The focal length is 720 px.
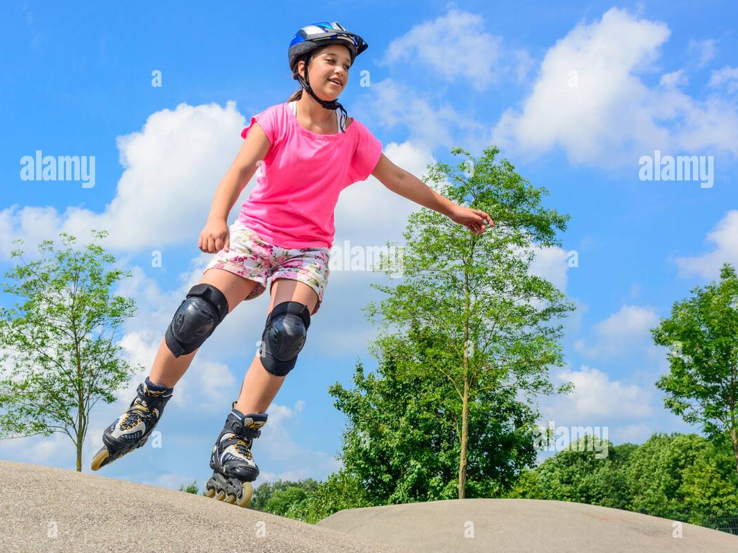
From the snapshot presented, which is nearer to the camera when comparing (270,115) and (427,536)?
(270,115)

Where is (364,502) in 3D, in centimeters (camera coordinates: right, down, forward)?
(-16, 724, 2300)

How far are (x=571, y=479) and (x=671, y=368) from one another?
71.7 ft

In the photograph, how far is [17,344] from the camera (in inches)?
748

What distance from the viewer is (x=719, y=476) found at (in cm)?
3970

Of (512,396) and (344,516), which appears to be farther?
(512,396)

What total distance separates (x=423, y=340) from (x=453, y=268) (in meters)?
2.20

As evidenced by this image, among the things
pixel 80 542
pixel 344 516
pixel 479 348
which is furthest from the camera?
pixel 479 348

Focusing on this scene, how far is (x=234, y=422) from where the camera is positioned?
4.86 metres

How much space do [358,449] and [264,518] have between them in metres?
19.0

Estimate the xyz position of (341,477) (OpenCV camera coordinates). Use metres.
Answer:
(-0.94, 6.75, 24.15)

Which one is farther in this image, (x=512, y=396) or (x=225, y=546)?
(x=512, y=396)

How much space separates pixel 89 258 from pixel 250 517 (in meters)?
17.0

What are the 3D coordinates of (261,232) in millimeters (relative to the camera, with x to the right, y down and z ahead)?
(-718, -296, 4821)

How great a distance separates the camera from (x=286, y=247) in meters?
4.82

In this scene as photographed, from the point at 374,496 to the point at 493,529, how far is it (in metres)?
14.7

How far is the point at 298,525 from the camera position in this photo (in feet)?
16.6

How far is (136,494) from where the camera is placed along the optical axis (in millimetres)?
4640

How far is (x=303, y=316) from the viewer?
4697 mm

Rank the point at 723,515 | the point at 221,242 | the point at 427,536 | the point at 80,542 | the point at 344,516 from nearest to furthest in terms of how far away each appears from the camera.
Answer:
the point at 80,542 < the point at 221,242 < the point at 427,536 < the point at 344,516 < the point at 723,515

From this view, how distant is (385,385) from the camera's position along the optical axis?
23712mm

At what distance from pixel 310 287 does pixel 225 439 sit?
3.88ft

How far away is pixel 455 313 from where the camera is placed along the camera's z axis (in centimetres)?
1834
